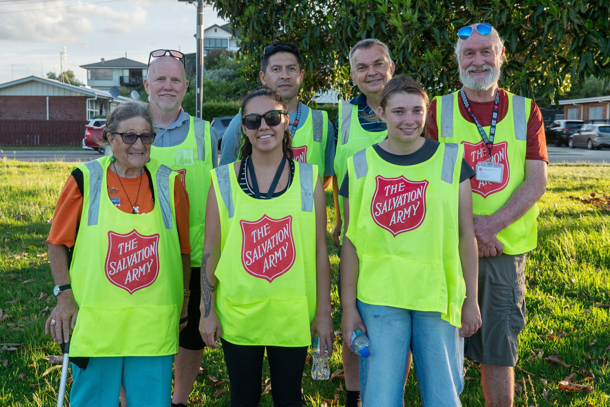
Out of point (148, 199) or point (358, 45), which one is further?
point (358, 45)

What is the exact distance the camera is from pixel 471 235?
2535 mm

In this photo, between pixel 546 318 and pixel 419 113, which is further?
pixel 546 318

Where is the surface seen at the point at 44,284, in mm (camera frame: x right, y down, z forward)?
(-3228, 998, 5875)

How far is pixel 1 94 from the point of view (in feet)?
120

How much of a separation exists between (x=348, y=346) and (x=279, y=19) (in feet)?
14.6

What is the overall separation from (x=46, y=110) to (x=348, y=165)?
3993cm

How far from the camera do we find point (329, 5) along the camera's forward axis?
18.1 ft

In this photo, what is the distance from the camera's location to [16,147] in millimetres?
30438

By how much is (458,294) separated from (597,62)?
9.80 feet

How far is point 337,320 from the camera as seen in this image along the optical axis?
4.94 metres

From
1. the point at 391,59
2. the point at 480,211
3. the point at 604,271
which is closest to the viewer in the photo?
the point at 480,211

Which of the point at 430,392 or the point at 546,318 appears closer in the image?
the point at 430,392

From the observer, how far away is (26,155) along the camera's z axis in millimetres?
23328

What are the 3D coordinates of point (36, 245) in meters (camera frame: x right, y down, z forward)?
(-4.16, 0.64, 7.34)

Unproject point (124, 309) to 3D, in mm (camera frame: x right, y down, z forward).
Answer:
(-985, 577, 2592)

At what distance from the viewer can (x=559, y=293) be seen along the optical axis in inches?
208

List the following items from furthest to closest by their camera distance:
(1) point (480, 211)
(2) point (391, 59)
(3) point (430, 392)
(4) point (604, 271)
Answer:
(4) point (604, 271) > (2) point (391, 59) > (1) point (480, 211) > (3) point (430, 392)

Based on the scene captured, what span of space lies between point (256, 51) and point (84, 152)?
2290cm

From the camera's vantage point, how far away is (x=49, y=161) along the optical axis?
58.3 ft

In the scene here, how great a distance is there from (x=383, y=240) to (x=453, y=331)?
0.59 meters

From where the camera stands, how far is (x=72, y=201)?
2584 millimetres

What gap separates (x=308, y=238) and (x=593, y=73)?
10.3ft
